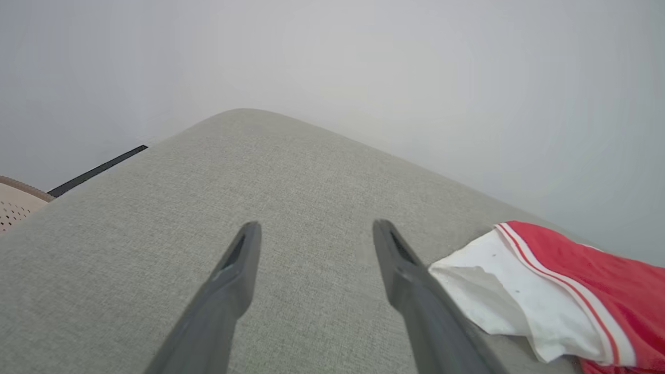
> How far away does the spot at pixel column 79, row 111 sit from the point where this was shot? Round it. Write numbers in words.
Sixty-five centimetres
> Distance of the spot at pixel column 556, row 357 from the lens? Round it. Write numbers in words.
Twenty-three centimetres
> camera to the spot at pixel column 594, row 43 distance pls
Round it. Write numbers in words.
Forty-eight centimetres
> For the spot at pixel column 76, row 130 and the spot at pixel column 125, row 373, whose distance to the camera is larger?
The spot at pixel column 76, row 130
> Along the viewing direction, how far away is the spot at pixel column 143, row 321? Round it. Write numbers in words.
Seventeen centimetres
